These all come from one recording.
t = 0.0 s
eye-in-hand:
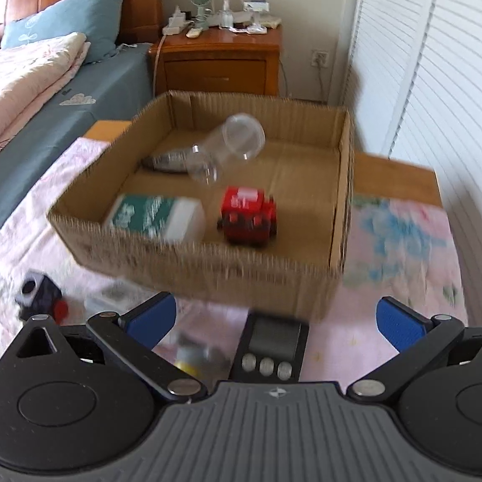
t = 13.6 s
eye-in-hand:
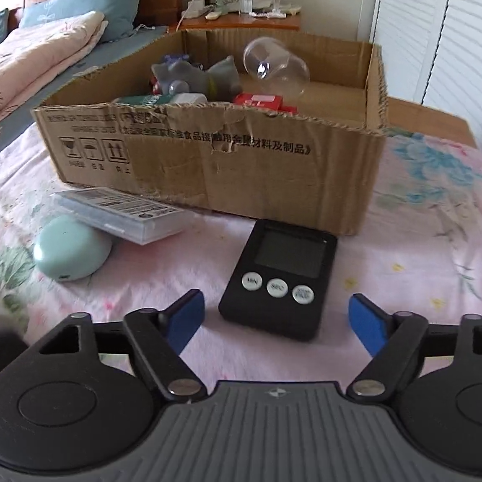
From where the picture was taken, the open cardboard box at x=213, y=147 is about 167 millimetres away.
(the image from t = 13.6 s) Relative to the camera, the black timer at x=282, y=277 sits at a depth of 168 millimetres.
